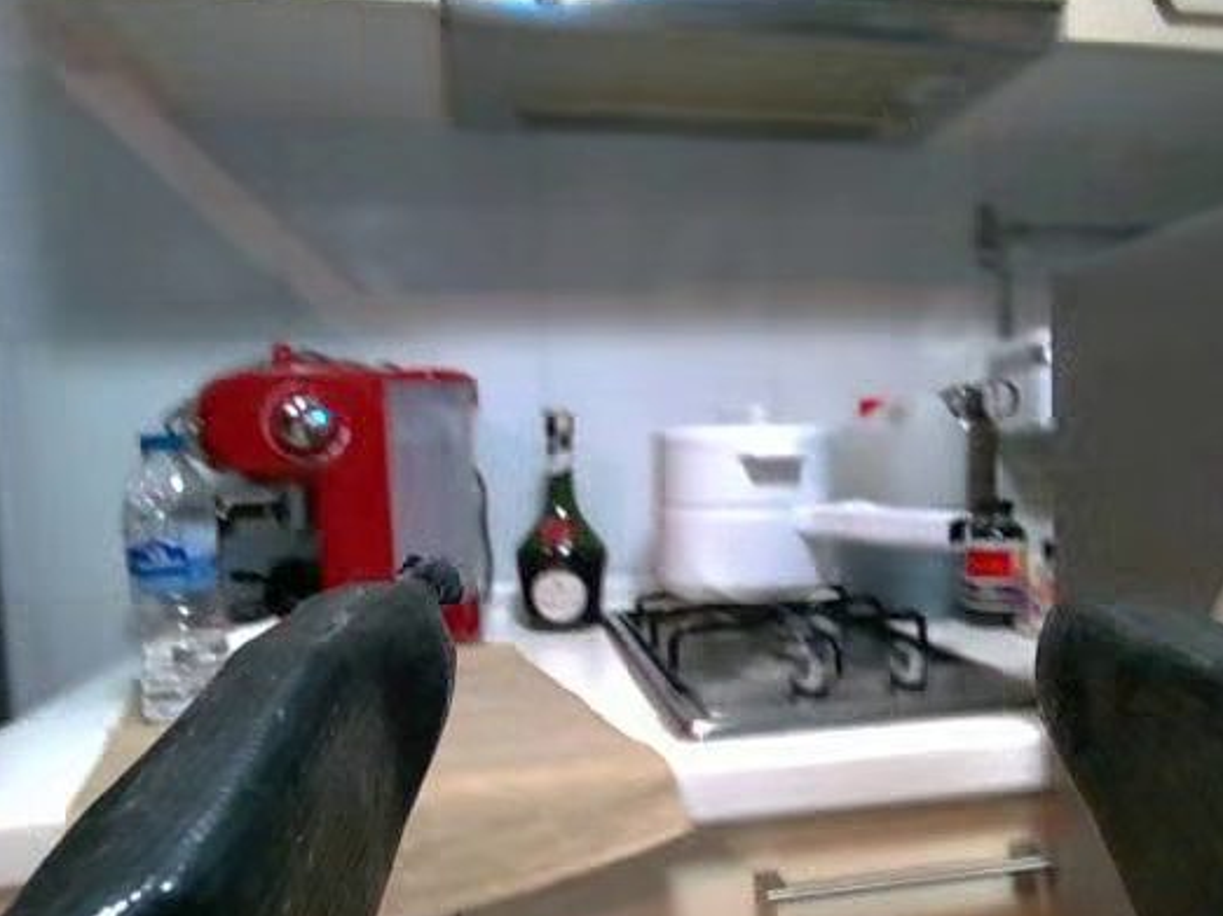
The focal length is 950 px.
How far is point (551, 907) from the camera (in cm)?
57.9
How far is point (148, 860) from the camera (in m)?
0.057
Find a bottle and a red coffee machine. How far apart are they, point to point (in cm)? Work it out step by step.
Bottle: at (167, 500), depth ~ 65.5 cm
Red coffee machine: at (371, 436), depth ~ 84.4 cm
Gap across the image ~ 10.3 cm
Depth gap = 84.4 - 65.5 = 18.9 cm
Straight-line distance = sqrt(gap across the image**2 + depth gap**2) = sqrt(10.3**2 + 18.9**2) = 21.5 cm
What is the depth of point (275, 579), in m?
1.004
